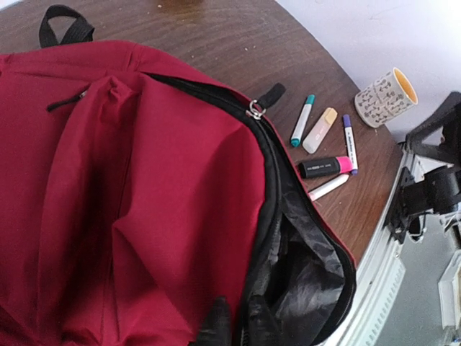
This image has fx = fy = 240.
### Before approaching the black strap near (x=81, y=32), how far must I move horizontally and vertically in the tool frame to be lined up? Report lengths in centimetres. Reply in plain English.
To center the black strap near (x=81, y=32) on the tool axis, the gripper moves 18.3 centimetres to the left and 15.8 centimetres up.

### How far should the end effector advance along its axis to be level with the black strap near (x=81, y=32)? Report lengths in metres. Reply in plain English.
Projected onto the approach axis, the distance from the fingertips to the black strap near (x=81, y=32) comes to 0.192 metres.

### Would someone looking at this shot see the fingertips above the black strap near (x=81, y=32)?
No.

